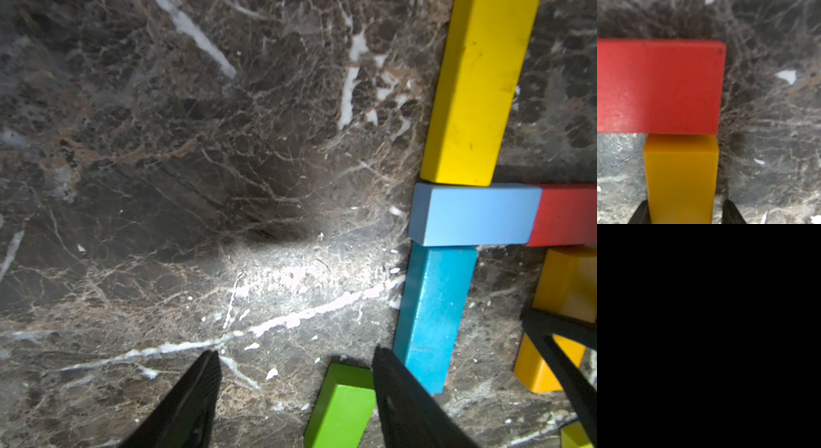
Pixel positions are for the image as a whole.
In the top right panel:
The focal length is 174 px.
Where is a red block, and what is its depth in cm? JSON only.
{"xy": [627, 87], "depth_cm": 5.5}
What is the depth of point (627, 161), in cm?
8.6
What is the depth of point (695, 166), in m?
0.07
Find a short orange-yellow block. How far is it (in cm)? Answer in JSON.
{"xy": [681, 176], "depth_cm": 6.9}
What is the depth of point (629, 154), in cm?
8.4
